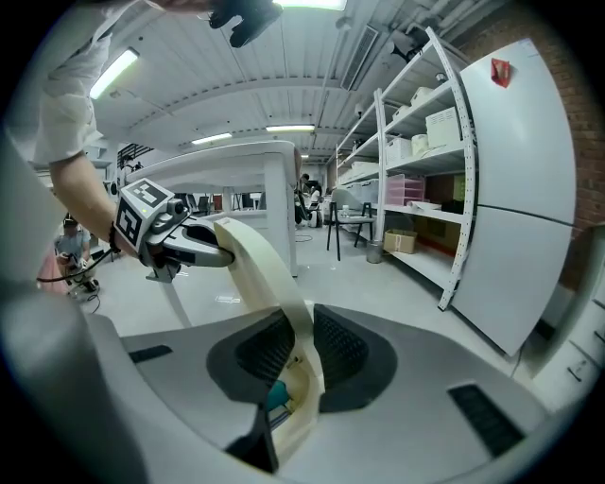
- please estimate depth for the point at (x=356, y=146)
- 2.13 metres
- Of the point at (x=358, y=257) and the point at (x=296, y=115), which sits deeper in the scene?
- the point at (x=296, y=115)
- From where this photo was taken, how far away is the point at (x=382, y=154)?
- 1.32 metres
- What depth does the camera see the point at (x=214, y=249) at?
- 0.18 metres
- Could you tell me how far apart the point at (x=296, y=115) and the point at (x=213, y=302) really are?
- 4.25 metres
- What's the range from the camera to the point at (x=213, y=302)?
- 0.86 metres
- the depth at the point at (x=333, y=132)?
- 3.77 metres
